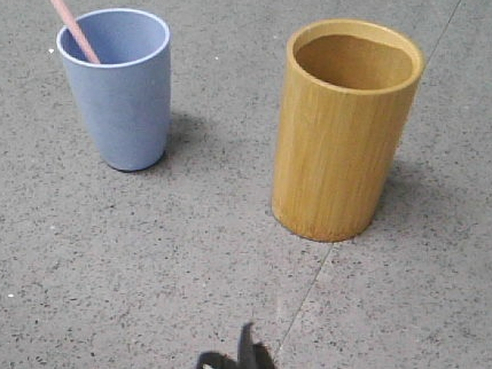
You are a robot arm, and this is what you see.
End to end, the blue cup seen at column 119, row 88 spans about 12 centimetres.
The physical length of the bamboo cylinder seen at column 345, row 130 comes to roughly 15 centimetres.
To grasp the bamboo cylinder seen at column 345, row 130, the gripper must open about 8 centimetres.
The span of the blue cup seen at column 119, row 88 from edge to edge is 7 centimetres.
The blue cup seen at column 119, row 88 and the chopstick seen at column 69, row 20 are 7 centimetres apart.
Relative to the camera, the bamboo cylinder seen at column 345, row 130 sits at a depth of 34 centimetres.
